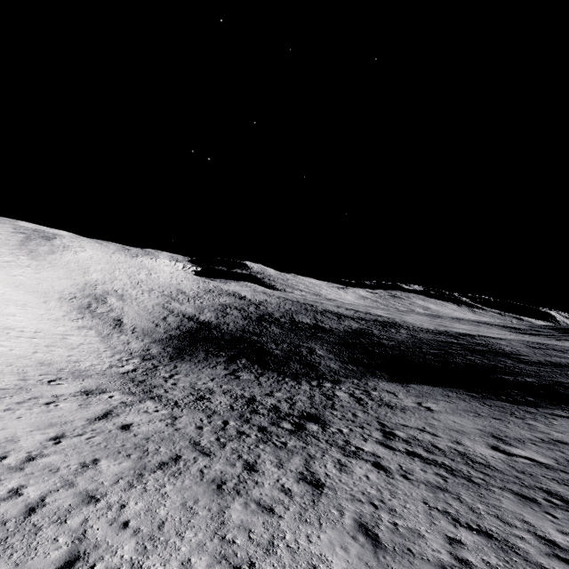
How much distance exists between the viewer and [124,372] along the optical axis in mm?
27609

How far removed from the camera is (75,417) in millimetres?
13047

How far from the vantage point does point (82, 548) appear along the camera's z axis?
16.8 feet

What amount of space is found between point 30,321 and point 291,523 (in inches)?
1684

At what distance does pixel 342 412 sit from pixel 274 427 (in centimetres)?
596

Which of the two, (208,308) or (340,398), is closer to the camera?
(340,398)

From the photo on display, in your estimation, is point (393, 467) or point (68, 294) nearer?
point (393, 467)

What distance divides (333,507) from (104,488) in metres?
5.90

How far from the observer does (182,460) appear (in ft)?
31.5

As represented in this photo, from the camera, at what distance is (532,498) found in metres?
8.67

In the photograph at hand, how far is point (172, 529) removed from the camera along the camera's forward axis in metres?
5.95

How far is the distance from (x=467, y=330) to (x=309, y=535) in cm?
8278

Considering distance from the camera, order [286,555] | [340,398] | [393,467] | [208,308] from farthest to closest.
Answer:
[208,308]
[340,398]
[393,467]
[286,555]

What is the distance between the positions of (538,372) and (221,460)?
116 ft

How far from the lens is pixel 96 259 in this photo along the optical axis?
6994 centimetres

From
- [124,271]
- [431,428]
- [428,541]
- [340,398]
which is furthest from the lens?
[124,271]

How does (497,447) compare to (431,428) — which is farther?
(431,428)

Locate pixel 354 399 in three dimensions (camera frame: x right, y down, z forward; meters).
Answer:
(5.50, 9.08, 22.44)

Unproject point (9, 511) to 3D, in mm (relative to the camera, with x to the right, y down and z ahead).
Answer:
(-5682, 4691, 5875)

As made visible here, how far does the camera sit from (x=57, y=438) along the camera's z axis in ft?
33.7

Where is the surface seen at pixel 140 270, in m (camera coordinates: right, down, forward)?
(-39.40, -3.78, 78.06)

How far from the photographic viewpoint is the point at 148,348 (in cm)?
4116

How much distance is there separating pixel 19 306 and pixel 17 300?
112 inches
